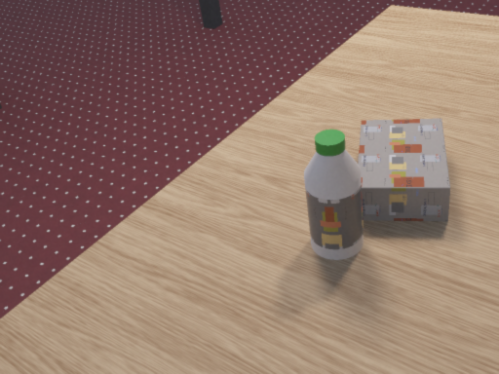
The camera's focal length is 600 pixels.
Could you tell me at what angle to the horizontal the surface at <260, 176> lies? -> 0°
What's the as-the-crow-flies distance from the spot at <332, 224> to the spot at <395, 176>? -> 10.8 centimetres
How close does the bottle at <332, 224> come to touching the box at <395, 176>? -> 1.3 centimetres
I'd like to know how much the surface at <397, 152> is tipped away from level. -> 0°
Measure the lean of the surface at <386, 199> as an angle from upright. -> 0°
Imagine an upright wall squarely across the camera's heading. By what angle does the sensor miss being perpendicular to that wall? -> 54°
